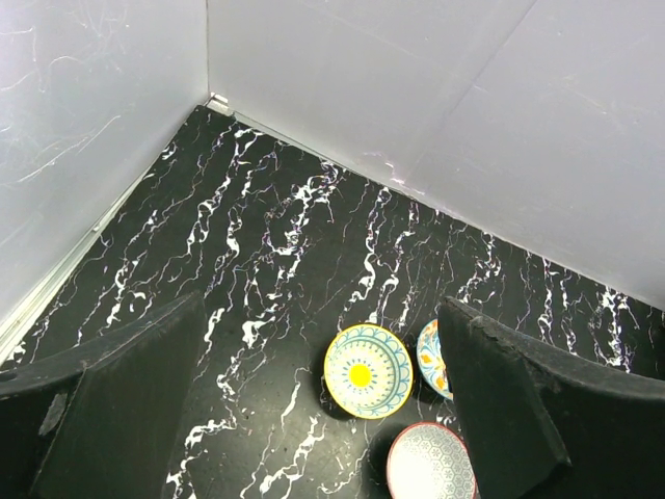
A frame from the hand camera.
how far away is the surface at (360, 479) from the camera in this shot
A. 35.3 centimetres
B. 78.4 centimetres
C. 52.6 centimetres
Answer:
C
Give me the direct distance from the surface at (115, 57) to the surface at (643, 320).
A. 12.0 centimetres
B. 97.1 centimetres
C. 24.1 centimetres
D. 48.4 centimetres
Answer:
B
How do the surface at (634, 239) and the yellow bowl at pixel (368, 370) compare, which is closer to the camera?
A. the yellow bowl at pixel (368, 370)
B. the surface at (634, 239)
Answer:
A
